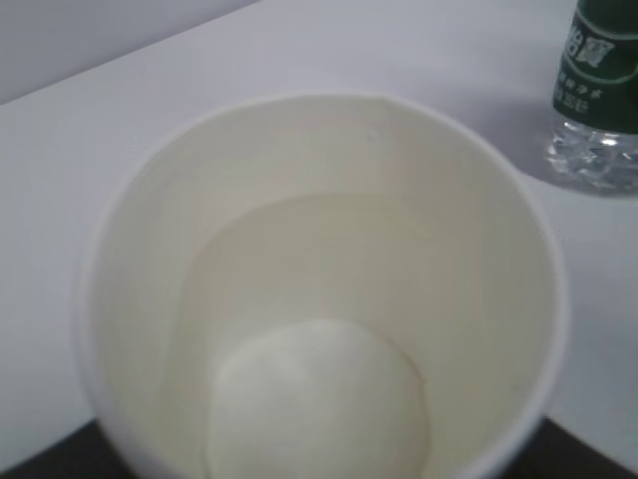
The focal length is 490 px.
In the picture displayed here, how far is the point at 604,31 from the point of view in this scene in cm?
16.5

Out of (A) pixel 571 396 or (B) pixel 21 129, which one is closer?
(A) pixel 571 396

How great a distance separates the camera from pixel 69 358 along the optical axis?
0.163 m

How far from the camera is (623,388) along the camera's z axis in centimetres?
13.7

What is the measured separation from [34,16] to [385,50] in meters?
0.240

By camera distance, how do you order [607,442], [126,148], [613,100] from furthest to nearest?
[126,148], [613,100], [607,442]

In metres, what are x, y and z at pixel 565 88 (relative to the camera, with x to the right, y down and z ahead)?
(0.092, -0.050, 0.185)

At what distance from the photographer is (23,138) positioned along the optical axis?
279mm

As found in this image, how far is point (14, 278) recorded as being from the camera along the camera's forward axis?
0.194 metres

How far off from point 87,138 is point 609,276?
0.257 meters

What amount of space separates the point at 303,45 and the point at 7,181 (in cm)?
20.0

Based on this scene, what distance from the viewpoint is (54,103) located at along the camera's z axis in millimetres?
310

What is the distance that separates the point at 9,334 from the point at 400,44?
270mm

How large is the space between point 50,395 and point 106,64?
265mm

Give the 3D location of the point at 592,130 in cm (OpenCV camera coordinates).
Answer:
(10.2, -3.5, 18.4)

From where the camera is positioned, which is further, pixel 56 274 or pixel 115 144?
pixel 115 144

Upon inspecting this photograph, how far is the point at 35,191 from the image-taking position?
0.781 ft

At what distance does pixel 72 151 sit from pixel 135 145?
0.034 m

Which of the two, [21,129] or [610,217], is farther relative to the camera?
[21,129]

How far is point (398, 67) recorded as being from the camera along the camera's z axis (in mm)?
298

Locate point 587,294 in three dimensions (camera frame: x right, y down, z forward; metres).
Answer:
(0.088, 0.023, 0.161)

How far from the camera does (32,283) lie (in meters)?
0.191

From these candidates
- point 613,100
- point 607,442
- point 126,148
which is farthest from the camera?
point 126,148
